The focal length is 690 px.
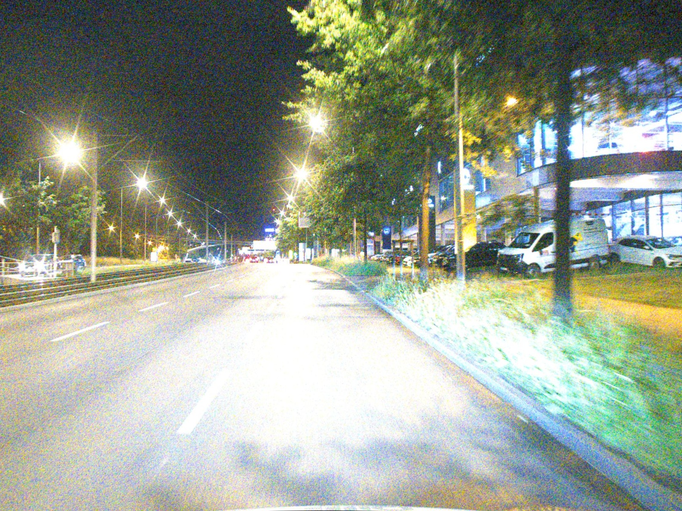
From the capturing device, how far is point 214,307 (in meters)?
18.5

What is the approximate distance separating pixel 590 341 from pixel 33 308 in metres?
14.3

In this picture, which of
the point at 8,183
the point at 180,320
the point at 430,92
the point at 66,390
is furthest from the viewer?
the point at 8,183

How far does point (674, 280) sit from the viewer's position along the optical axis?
20.7 metres

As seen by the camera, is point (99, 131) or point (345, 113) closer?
point (345, 113)

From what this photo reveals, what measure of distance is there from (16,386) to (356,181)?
3735 centimetres

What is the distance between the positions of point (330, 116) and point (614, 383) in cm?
1784

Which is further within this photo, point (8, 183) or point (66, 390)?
point (8, 183)

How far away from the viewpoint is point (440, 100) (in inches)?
756

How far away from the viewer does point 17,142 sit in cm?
6443

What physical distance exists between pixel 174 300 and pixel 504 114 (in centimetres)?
1240

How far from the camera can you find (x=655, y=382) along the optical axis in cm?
702

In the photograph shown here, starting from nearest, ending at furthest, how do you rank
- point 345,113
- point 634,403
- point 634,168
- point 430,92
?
point 634,403 < point 430,92 < point 345,113 < point 634,168

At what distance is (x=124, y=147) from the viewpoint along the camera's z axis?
35113 mm

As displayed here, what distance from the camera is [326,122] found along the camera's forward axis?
23390 millimetres

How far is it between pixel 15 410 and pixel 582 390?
527 cm

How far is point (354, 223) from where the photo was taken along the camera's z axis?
5613 cm

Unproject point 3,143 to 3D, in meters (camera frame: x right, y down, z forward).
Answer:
(-31.83, -10.07, 63.98)

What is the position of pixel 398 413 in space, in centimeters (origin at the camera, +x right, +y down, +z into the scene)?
(55, 144, 660)

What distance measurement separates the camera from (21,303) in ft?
64.0

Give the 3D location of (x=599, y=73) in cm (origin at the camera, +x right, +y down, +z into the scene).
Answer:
(410, -276, 1104)

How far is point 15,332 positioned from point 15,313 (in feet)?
13.8
